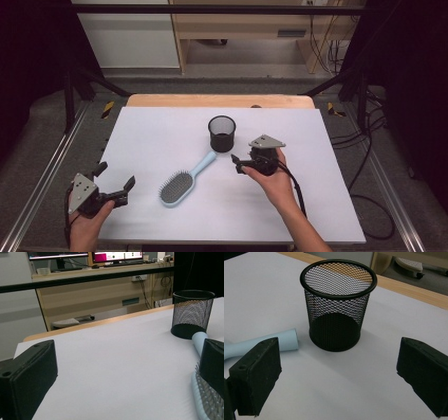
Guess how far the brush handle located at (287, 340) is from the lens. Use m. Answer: 0.206
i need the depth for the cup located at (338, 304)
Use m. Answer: 0.163
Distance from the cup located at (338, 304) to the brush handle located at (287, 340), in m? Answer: 0.090
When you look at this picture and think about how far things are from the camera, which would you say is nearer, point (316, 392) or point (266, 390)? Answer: point (266, 390)
